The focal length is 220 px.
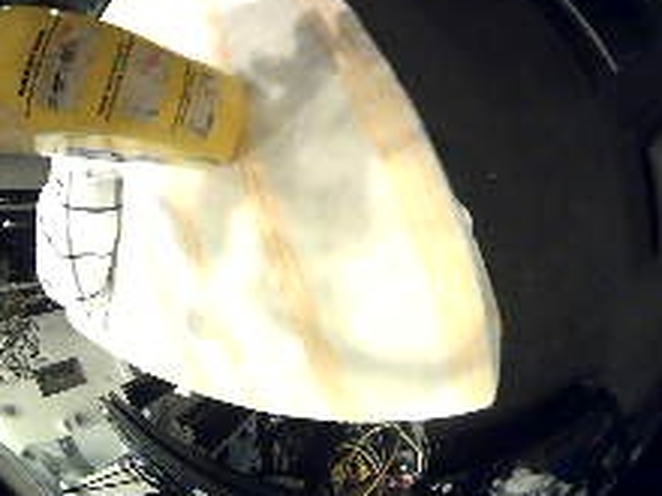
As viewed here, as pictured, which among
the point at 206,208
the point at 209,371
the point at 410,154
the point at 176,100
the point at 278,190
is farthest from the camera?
the point at 209,371

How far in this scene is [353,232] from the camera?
9.5cm

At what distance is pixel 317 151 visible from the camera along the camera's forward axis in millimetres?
93

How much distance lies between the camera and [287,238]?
0.107 meters

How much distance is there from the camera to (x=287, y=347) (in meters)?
0.121

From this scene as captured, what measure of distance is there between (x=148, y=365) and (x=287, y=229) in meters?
0.273

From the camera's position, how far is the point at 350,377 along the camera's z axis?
4.36 inches

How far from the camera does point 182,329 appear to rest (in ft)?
0.521

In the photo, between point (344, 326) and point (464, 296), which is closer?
point (464, 296)

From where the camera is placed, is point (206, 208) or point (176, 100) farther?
point (206, 208)

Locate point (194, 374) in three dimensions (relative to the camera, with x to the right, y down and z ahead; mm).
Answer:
(-115, 116, 168)

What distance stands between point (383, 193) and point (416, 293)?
0.043m

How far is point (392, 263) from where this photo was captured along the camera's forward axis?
9.2 centimetres

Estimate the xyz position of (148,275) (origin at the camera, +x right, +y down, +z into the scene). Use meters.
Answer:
(-0.159, 0.031, 0.165)

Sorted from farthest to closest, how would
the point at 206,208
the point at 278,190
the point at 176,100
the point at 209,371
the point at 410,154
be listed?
1. the point at 209,371
2. the point at 206,208
3. the point at 278,190
4. the point at 410,154
5. the point at 176,100

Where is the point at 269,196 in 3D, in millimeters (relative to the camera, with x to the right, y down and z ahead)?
(-30, -24, 106)

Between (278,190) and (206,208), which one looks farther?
(206,208)

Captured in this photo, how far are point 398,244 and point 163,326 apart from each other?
0.680ft

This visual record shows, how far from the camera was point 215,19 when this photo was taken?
0.095 meters

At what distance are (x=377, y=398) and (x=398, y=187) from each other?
0.104m

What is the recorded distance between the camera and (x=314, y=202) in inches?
3.88

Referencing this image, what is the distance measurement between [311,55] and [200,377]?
244 millimetres

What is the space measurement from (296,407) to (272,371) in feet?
0.100
